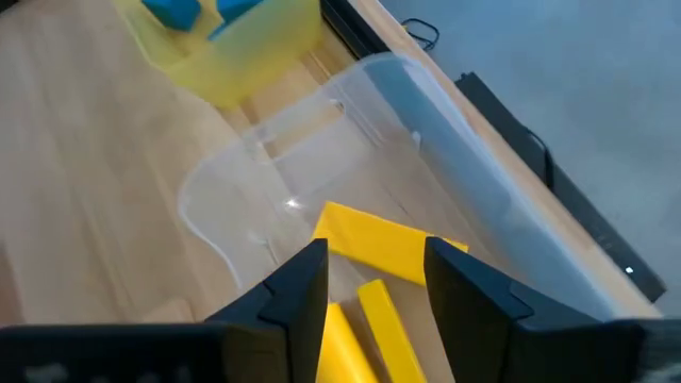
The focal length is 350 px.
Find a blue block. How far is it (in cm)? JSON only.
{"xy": [181, 19], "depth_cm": 29.9}
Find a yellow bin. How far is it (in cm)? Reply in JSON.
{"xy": [223, 67], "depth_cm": 24.1}
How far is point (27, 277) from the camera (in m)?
0.268
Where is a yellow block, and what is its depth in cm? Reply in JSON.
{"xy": [384, 244], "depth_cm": 20.4}
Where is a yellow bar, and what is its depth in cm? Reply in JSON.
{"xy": [344, 365], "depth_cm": 18.1}
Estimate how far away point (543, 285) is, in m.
0.199
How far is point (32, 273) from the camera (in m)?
0.268
